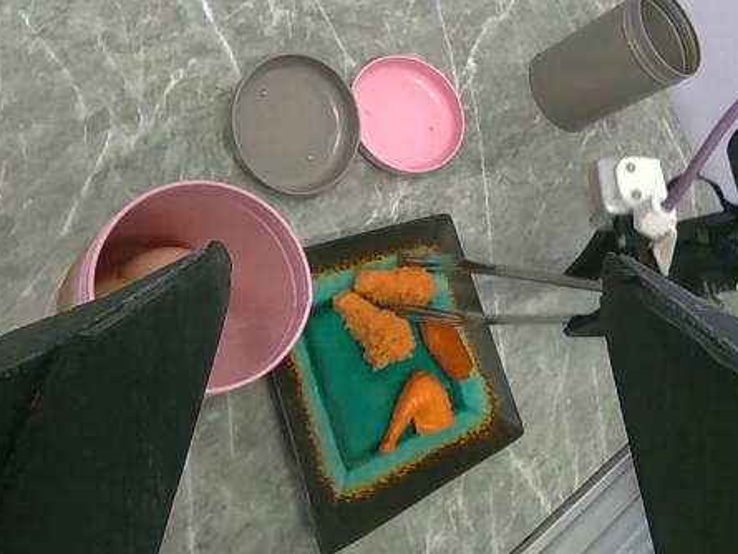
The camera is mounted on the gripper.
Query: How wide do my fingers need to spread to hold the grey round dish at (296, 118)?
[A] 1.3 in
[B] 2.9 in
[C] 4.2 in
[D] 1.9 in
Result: [C]
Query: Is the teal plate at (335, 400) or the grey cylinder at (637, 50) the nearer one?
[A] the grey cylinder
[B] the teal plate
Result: [B]
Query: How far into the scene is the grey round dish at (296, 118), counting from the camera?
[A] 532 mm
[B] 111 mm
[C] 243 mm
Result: [A]
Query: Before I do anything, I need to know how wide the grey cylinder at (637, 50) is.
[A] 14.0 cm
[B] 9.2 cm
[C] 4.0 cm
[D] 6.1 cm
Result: [B]
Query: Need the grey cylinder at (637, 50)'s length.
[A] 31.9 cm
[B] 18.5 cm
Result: [B]
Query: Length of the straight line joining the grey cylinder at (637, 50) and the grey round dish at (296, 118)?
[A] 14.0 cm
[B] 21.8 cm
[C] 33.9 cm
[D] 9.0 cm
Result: [C]
